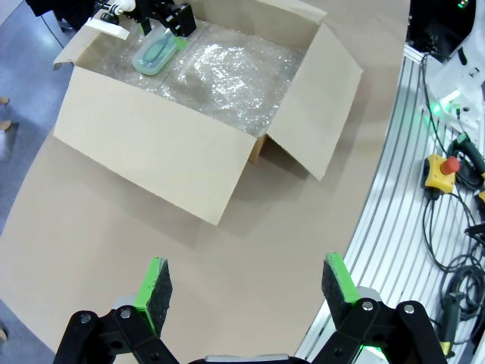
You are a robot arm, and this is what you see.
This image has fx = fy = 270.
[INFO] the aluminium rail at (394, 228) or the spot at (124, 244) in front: the spot at (124, 244)
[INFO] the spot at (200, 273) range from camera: 40.5 centimeters
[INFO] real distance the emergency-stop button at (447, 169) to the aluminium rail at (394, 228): 19.8 centimeters
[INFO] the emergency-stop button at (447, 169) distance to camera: 52.6 centimeters
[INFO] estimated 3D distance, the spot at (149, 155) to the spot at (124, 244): 15.5 centimeters
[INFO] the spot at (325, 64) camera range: 39.6 centimeters
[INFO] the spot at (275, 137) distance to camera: 34.5 centimeters
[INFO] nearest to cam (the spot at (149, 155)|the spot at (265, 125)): the spot at (149, 155)
